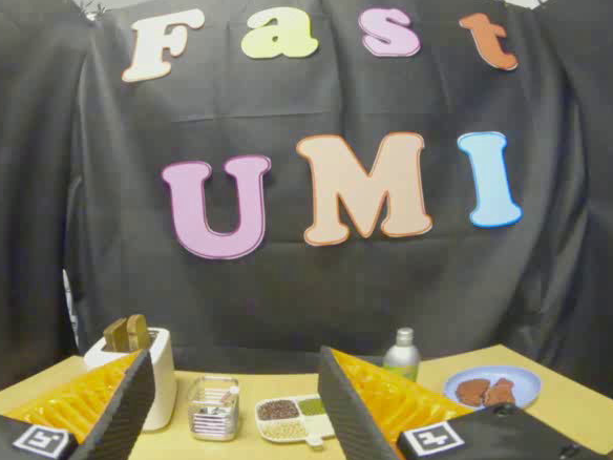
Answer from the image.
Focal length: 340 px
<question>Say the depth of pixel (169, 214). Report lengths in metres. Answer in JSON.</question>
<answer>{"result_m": 0.86}</answer>
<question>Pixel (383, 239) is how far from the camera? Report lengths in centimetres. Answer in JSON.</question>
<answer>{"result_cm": 87}</answer>
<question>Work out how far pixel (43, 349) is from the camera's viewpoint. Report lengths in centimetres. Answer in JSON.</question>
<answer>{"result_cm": 60}</answer>
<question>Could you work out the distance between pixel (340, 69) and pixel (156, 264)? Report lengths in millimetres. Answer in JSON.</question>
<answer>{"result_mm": 826}</answer>
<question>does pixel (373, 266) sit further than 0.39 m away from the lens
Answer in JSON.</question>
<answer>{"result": true}</answer>
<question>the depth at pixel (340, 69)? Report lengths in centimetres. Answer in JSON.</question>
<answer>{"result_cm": 92}</answer>
